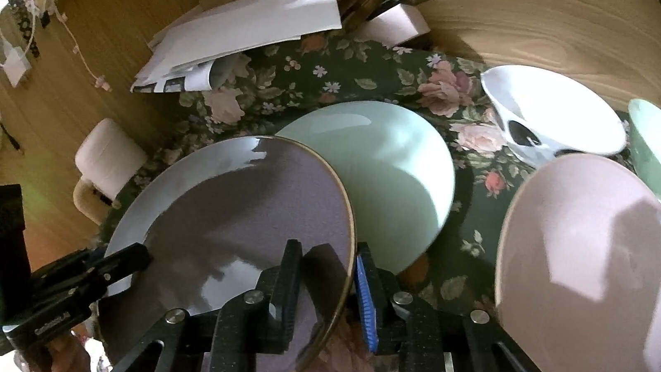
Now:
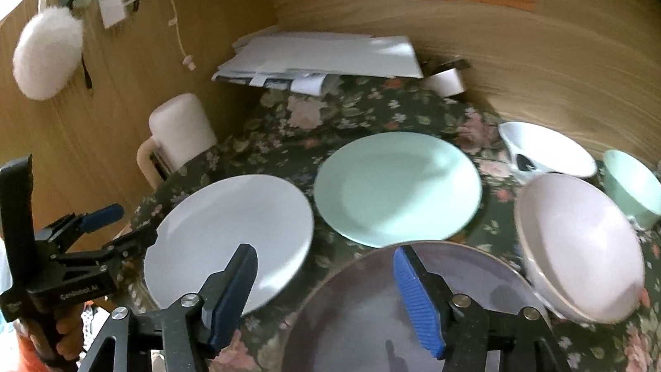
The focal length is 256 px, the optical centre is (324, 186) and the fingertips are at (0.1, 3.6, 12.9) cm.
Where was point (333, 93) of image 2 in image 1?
[243, 76]
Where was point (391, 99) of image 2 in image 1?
[314, 65]
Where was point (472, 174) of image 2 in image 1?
[443, 155]
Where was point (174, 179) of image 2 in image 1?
[111, 214]
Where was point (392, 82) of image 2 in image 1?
[309, 43]
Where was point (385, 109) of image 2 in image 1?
[311, 80]
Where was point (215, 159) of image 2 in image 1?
[147, 181]
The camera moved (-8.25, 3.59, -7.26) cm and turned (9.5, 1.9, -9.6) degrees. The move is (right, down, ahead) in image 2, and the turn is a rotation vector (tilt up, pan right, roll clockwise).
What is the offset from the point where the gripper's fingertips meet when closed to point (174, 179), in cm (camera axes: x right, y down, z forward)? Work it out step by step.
Match in image 1: (111, 214)
Lens distortion: too large to triangulate
Depth by eye ≈ 29.5 cm
Right of the camera ≈ -19.6 cm
Down from the camera ≈ -1.0 cm
From the fingertips = (right, down, depth) - fingertips = (-19.6, -1.0, 29.5) - (0.1, 3.6, 12.9) = (-19.7, -4.6, 16.6) cm
Would the fingertips close on that exact spot? no
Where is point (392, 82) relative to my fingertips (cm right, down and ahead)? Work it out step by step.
Match in image 1: (309, 43)
Lens distortion: too large to triangulate
Depth by eye ≈ 28.2 cm
Right of the camera ≈ 8.2 cm
Down from the camera ≈ -12.5 cm
From the fingertips = (right, down, depth) - fingertips = (8.2, -12.5, 28.2) - (0.1, 3.6, 12.9) = (8.1, -16.1, 15.3) cm
Would the fingertips close on that exact spot? no
